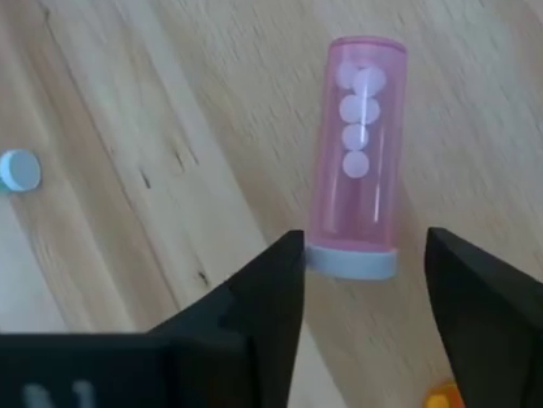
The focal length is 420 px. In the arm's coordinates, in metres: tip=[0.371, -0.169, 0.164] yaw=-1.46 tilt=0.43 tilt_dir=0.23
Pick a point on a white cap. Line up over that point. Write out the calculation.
White cap: at (18, 166)
Going straight down, the gripper lands at: (365, 242)
Offset right in the picture ~ -0.216 m
Offset up in the picture ~ 0.036 m
Picture right, in the arm's axes = (cos(yaw), sin(yaw)) = (cos(-1.46), sin(-1.46)) = (0.111, -0.994)
Picture up, in the arm's axes = (-sin(yaw), cos(yaw)) = (0.994, 0.111)
Move = offset right * picture right + offset up * picture up = -0.216 * (0.111, -0.994) + 0.036 * (0.994, 0.111) = (0.012, 0.219) m
New position = tip + move = (0.371, -0.169) + (0.012, 0.219) = (0.383, 0.050) m
Length of the move = sqrt(0.012**2 + 0.219**2) = 0.219 m
Lined up to begin with (within 0.02 m)? 0.219 >= 0.02, so no
